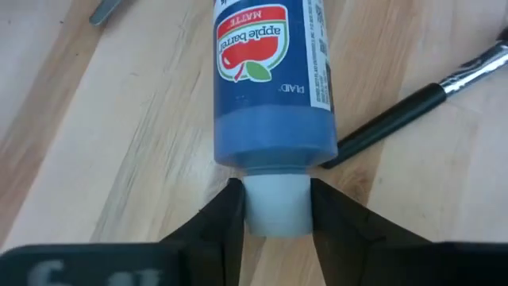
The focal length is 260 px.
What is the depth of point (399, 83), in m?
0.140
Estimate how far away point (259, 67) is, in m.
0.088
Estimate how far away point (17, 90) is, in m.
0.147
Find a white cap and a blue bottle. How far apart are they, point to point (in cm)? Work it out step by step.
White cap: pixel (279, 207), depth ~ 9.1 cm
Blue bottle: pixel (275, 136), depth ~ 8.3 cm
Gap across the image ~ 2.5 cm
Depth gap = 9.1 - 8.3 = 0.8 cm
Straight-line distance = sqrt(gap across the image**2 + depth gap**2) = sqrt(2.5**2 + 0.8**2) = 2.6 cm
